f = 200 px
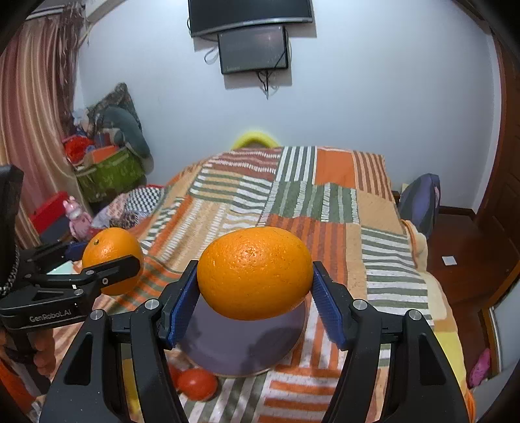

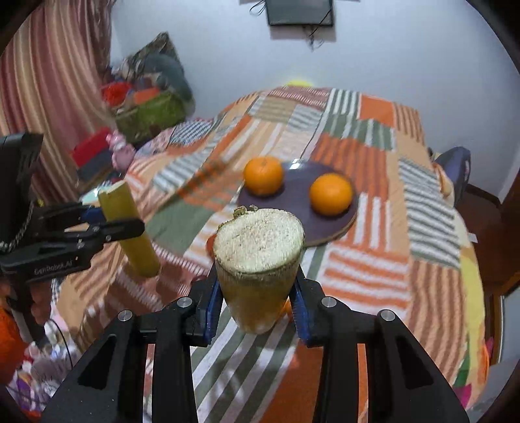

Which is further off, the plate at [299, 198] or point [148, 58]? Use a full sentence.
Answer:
Of the plate at [299, 198] and point [148, 58], the more distant from the viewpoint is point [148, 58].
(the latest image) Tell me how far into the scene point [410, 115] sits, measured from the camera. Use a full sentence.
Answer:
Along the camera's viewing axis, point [410, 115] is 0.450 metres out.
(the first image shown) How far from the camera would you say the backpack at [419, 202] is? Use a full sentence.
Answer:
The backpack at [419, 202] lies at roughly 0.956 metres from the camera.
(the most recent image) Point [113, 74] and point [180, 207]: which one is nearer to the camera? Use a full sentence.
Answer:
Of point [113, 74] and point [180, 207], the lower depth value goes to point [180, 207].
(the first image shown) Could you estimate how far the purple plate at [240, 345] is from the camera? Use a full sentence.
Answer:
The image puts the purple plate at [240, 345] at a depth of 0.225 metres.
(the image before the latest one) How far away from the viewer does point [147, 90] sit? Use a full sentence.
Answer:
The depth of point [147, 90] is 1.123 metres.
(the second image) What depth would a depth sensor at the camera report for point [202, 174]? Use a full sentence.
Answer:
The z-distance from the camera to point [202, 174] is 0.378 metres.
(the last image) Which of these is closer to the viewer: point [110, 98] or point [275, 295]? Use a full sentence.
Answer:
Comparing how far point [110, 98] and point [275, 295] are from the camera, the nearer is point [275, 295].
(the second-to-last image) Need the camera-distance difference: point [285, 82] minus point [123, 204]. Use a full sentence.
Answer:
The additional distance from the camera to point [285, 82], beyond point [123, 204], is 0.140 metres.
